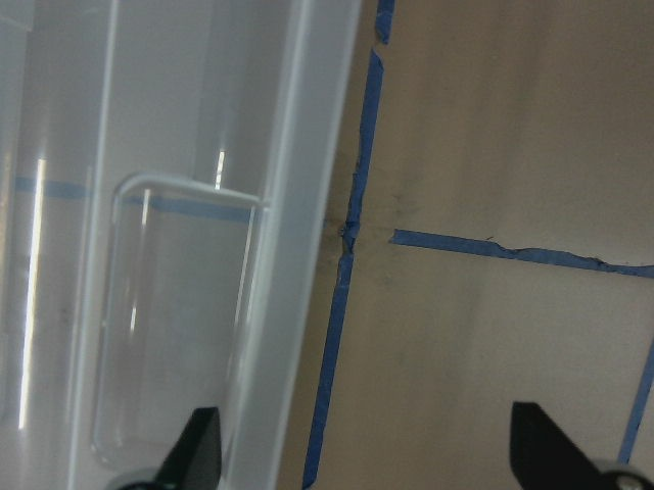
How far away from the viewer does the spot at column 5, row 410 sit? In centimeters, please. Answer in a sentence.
The spot at column 5, row 410 appears at a camera distance of 32 cm.

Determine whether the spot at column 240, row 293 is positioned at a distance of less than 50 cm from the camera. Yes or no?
yes

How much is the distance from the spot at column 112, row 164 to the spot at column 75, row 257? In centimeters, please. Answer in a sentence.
The Euclidean distance from the spot at column 112, row 164 to the spot at column 75, row 257 measures 7 cm.

